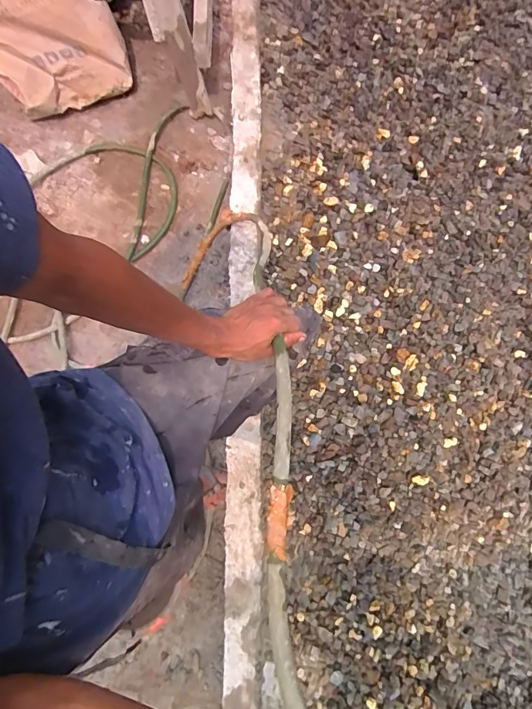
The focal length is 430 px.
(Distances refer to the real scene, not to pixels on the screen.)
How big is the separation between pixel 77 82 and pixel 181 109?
323mm

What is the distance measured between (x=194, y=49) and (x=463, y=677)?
5.666 feet

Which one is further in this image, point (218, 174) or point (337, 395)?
point (218, 174)

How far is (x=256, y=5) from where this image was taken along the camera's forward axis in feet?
4.431

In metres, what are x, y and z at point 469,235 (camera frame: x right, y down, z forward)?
(0.564, -0.325, 1.154)

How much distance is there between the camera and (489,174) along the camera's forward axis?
117.8 centimetres

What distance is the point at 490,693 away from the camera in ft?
2.968

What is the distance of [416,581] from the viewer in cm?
97.6

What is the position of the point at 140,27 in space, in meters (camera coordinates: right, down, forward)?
(-0.419, -1.117, 1.542)

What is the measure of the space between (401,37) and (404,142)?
1.133 feet

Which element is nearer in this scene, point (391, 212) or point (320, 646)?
point (320, 646)

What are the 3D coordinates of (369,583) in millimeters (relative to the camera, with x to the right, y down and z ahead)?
(245, 535, 977)

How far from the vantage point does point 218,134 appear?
1456mm

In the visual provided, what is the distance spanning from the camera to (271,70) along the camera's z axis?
1319mm

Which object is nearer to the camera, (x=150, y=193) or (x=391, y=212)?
(x=391, y=212)

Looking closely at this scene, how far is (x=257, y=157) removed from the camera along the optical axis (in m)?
1.210

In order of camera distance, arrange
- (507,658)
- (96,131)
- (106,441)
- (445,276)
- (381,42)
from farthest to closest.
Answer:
(96,131)
(381,42)
(445,276)
(507,658)
(106,441)

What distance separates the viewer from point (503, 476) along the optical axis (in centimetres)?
100.8

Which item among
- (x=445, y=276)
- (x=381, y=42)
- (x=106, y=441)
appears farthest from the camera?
(x=381, y=42)

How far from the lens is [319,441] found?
3.435 ft

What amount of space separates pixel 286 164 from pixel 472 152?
520mm

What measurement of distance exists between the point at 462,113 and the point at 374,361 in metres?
0.742

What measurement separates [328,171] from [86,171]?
2.588ft
